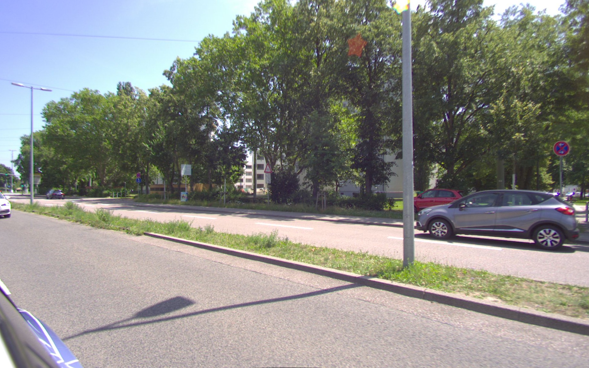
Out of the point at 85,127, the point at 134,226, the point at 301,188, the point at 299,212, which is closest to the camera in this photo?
the point at 134,226

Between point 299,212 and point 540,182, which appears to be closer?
point 299,212

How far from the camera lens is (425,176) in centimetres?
5073

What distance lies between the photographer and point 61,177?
69.6 m

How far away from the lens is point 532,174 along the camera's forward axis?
976 inches

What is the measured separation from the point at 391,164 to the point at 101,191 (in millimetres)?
51671

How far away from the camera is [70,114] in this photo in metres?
56.5

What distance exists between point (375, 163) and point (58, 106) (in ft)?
197

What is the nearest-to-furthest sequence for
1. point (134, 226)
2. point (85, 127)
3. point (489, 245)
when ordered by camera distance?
point (489, 245), point (134, 226), point (85, 127)

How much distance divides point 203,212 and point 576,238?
17.5 meters

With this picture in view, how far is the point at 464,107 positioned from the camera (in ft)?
56.3

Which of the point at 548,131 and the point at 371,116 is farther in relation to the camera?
the point at 371,116

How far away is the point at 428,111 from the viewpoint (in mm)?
16671

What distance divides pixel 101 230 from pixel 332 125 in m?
13.9

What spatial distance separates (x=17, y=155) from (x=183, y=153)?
66115 mm

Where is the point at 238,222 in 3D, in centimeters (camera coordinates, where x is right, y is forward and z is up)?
(-237, 1305, -161)

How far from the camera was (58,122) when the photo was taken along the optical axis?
166ft

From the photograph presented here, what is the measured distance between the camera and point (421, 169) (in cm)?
5128

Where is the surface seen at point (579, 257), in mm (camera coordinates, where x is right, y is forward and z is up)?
(6253, 6826, -1561)

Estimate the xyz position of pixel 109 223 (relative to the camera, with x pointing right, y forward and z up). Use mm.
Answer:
(-6621, 10870, -1376)

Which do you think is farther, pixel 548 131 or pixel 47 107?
pixel 47 107

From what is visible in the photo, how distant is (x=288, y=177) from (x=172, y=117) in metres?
18.2

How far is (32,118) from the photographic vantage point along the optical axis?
2211cm
